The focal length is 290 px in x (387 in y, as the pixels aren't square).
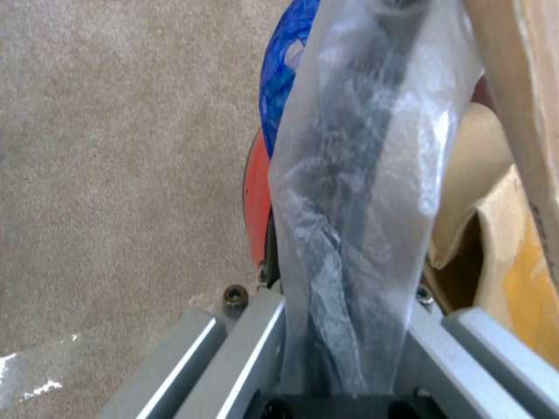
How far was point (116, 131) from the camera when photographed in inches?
15.36

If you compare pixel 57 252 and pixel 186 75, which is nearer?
pixel 57 252

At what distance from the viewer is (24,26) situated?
376mm

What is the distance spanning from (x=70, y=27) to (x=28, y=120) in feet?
0.363

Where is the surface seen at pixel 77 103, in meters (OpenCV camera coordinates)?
(-0.273, -0.108, 0.383)

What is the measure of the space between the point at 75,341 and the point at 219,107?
0.299 m

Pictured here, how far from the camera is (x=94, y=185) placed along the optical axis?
0.377 m

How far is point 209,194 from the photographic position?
41.1cm

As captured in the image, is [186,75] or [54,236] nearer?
[54,236]

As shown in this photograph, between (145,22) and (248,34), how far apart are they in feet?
0.519

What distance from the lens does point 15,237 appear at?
34.1 centimetres

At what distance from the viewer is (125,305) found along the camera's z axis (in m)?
0.361

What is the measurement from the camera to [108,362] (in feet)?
1.139

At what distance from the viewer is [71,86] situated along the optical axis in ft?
1.256

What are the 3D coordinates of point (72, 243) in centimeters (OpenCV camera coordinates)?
(-26.2, 3.3, 35.9)

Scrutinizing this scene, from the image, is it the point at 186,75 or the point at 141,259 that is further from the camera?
the point at 186,75

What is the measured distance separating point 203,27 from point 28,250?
331 mm

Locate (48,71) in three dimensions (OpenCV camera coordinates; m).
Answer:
(-0.309, -0.139, 0.378)

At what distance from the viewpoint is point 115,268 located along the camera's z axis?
0.367m

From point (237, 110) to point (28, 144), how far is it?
10.80 inches

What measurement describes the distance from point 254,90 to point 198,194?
0.158 m
